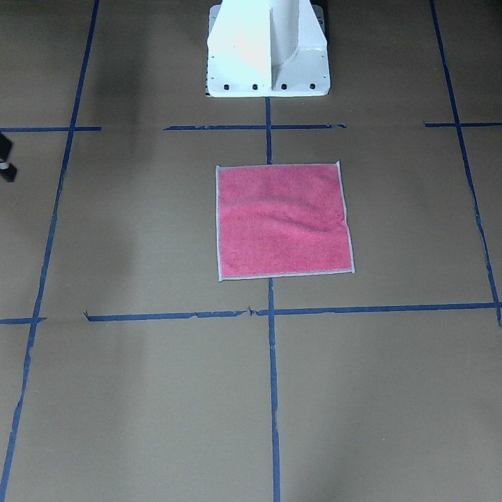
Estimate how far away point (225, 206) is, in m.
0.912
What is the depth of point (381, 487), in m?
0.729
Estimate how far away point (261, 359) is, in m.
0.804
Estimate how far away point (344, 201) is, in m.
0.932
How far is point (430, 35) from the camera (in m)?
1.125
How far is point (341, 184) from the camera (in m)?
0.951
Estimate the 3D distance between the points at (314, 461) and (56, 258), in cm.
56.4
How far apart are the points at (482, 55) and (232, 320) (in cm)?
83.4
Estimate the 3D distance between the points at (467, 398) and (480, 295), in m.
0.189
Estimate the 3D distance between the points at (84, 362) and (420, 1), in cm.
109.4
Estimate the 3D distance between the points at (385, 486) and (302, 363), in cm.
22.3
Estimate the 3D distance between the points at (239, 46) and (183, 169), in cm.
31.5
